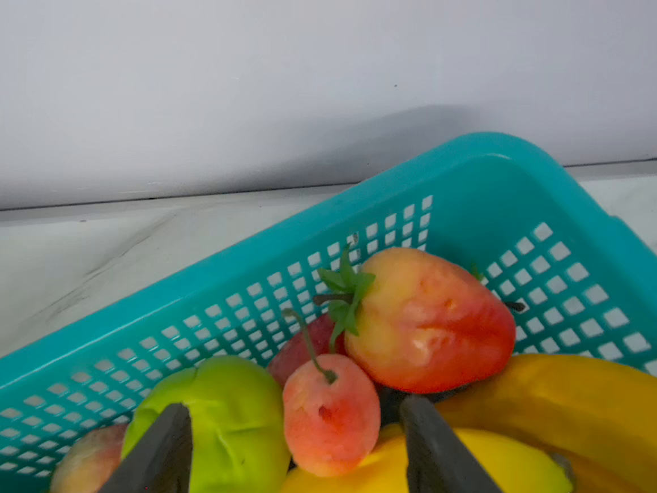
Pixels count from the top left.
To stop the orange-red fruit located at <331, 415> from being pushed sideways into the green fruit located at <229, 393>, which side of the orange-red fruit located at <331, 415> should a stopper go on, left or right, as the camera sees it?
Left.
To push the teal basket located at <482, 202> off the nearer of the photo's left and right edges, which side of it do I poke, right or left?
Left.
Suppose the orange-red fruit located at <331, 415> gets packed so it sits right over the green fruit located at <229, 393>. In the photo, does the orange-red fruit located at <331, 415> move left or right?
Left.
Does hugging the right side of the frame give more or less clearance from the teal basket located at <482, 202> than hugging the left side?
Less.
